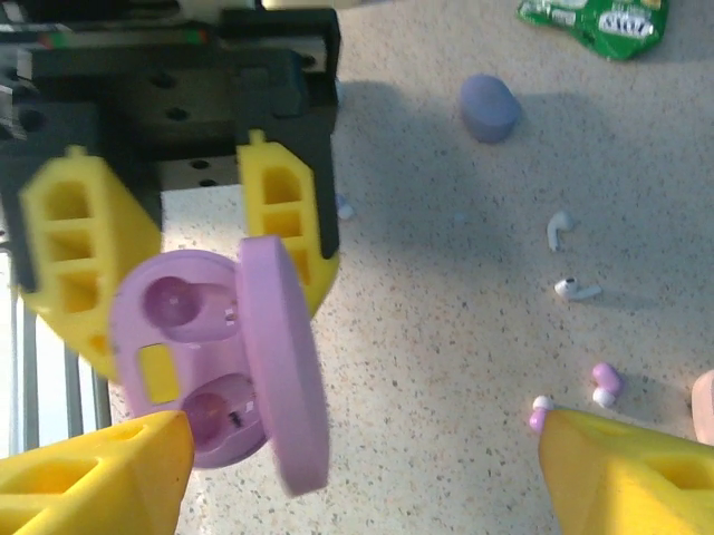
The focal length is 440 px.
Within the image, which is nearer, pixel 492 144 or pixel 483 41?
pixel 492 144

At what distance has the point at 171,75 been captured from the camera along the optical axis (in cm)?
11.7

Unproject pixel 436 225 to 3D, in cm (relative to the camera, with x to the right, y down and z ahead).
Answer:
(6.0, -3.6, 33.8)

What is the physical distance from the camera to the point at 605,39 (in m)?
0.396

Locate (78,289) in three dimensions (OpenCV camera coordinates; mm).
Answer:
(-75, 5, 116)

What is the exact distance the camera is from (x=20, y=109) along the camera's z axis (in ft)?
0.363

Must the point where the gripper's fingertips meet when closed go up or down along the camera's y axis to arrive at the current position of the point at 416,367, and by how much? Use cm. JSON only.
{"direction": "down", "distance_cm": 3.0}

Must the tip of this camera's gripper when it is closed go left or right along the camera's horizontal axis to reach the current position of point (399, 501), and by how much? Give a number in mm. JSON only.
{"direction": "right", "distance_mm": 23}

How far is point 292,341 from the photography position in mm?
82

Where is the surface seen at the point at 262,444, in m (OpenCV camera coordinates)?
(-0.027, 0.049, 0.124)

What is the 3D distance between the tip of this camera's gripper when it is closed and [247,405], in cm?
4.1

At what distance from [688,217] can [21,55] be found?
399mm

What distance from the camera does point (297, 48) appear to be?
5.07 inches

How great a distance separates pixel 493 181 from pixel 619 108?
0.450ft

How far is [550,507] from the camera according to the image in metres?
0.254

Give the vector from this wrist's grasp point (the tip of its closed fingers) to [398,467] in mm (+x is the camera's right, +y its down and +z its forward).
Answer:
(23, 86, 176)

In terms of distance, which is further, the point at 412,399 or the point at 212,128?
the point at 412,399

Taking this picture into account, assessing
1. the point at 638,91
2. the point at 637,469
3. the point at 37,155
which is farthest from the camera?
the point at 638,91

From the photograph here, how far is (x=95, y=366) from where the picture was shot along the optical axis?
0.117m

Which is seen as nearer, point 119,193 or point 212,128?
point 119,193

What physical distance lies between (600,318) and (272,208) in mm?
265

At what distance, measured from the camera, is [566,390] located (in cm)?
28.1

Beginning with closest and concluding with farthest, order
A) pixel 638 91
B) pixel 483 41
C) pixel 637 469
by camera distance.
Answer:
pixel 637 469
pixel 638 91
pixel 483 41

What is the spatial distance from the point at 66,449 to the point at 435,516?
0.236 metres

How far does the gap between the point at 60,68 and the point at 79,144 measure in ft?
0.067

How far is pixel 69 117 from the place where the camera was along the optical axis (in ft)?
0.367

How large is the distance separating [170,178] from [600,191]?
1.042ft
